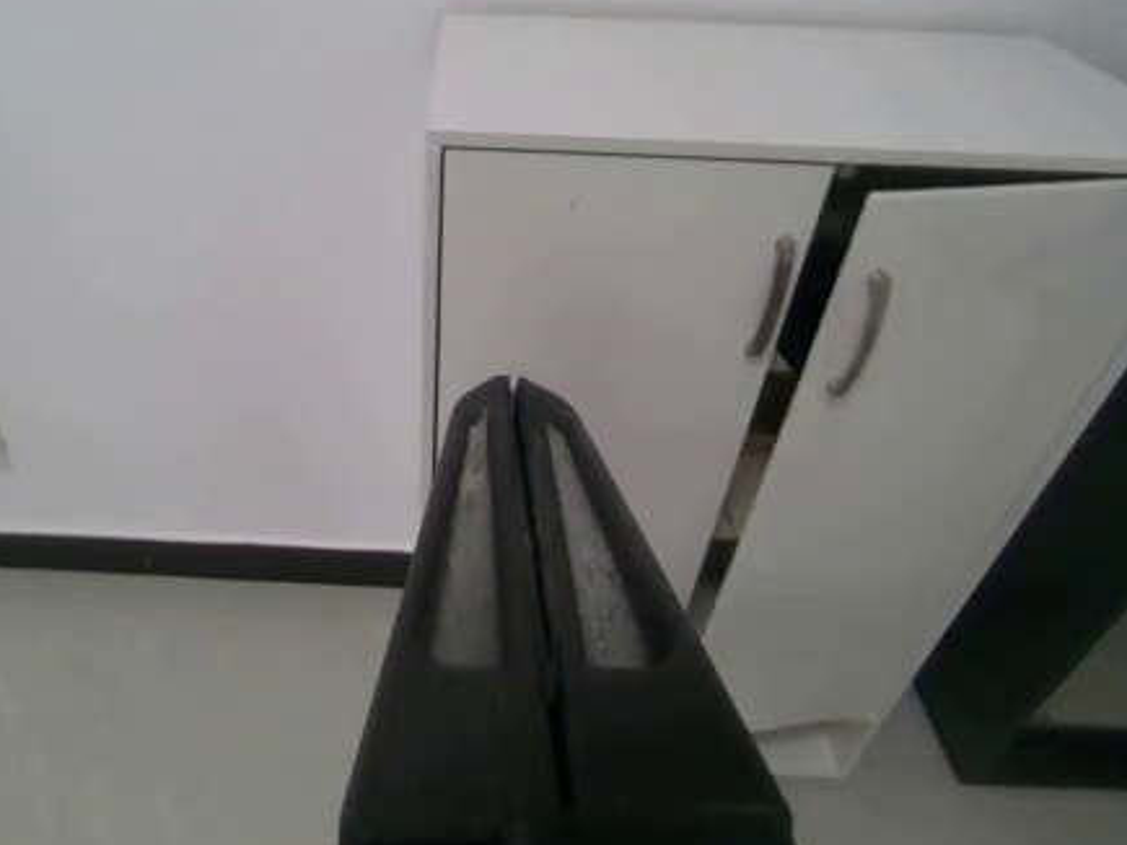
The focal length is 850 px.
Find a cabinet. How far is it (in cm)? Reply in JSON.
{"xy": [783, 84], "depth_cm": 55.3}
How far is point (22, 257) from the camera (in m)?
0.830
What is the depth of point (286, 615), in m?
1.080
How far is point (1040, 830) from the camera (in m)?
0.943
